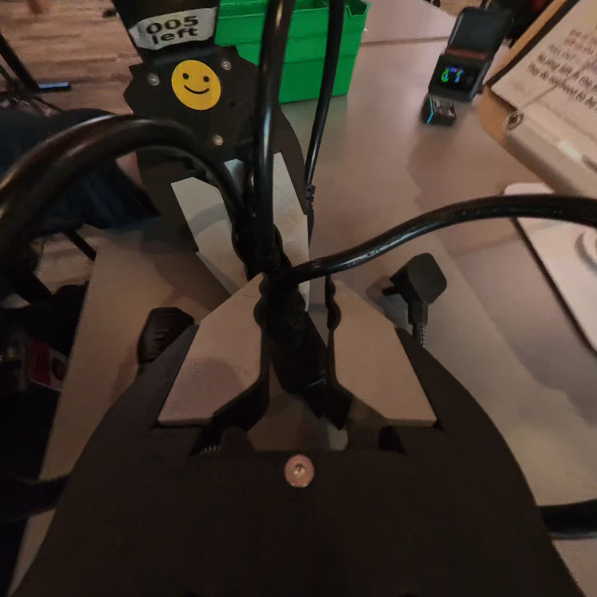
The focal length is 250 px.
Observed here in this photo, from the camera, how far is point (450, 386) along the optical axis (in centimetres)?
7.2

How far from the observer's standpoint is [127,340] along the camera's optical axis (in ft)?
0.66

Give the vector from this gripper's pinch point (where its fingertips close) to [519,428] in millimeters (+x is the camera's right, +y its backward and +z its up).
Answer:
(150, -17, -102)

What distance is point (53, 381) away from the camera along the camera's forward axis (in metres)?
0.30

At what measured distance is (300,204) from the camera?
0.16 meters

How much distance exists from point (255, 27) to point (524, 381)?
476 millimetres

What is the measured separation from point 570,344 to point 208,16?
31.9cm

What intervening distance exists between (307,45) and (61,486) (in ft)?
1.72

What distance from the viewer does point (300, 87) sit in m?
0.39

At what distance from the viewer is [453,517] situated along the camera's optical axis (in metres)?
0.04

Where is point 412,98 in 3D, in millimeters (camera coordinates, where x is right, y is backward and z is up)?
(190, -417, 334)

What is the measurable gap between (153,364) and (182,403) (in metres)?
0.02

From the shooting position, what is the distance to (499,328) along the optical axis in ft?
0.68

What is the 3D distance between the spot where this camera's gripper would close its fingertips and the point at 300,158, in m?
0.07

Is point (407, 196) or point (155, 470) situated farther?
point (407, 196)

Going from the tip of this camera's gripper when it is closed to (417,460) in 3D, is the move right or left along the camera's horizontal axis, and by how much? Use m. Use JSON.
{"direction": "right", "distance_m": 0.026}

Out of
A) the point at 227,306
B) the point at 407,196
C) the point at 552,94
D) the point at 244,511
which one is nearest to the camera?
the point at 244,511

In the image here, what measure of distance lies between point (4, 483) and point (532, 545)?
413 millimetres

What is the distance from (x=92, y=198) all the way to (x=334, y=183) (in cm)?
25.0

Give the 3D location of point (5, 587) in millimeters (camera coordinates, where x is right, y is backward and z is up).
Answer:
(-275, -235, -271)

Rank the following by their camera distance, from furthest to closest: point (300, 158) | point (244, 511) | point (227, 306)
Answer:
point (300, 158) > point (227, 306) > point (244, 511)

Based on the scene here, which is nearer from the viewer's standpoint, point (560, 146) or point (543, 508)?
point (543, 508)

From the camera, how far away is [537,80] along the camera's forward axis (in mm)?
196

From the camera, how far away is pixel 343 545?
0.04 m

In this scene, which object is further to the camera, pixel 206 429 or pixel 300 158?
pixel 300 158

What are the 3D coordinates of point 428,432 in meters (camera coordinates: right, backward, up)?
(0.031, -0.061, -0.032)

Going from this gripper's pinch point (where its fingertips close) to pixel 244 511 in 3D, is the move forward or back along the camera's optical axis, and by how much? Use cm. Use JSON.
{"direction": "back", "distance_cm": 10.9}
